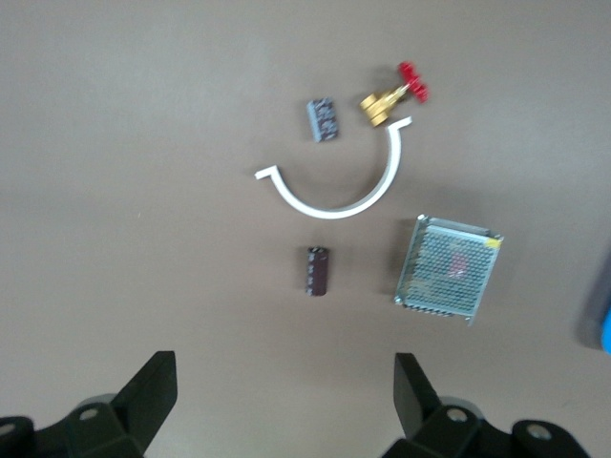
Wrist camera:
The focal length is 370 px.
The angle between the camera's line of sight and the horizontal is 75°.
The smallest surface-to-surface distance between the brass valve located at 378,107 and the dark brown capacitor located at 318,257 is 16.6 cm.
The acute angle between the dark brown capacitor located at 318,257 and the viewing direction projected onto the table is 6°.
